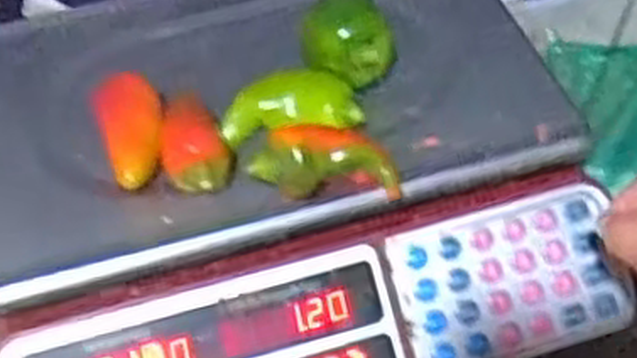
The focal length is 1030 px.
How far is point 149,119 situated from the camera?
553 millimetres

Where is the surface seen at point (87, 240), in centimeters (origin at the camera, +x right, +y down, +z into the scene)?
(-12.2, 3.3, 54.0)

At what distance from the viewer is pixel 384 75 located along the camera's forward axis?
1.974 feet

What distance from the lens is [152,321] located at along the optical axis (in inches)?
21.08

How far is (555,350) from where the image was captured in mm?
563

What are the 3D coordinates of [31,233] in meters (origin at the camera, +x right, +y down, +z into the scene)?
(-0.152, 0.029, 0.540)

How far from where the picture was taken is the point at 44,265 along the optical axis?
533mm

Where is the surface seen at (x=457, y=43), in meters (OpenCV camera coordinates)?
(0.084, -0.083, 0.622)

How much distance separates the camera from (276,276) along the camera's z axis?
0.55 metres

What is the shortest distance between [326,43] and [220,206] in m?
0.11

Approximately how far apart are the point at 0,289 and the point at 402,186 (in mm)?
218

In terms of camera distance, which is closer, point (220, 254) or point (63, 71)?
point (220, 254)

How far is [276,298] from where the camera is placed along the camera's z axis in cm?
54.7

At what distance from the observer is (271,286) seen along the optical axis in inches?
21.49

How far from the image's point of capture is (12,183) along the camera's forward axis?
21.92 inches

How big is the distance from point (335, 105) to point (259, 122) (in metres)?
0.04

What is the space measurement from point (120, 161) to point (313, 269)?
0.12m

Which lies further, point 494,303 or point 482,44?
point 482,44

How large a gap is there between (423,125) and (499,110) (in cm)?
4.7

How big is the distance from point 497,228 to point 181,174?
175mm

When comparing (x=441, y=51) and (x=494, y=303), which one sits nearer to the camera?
(x=494, y=303)
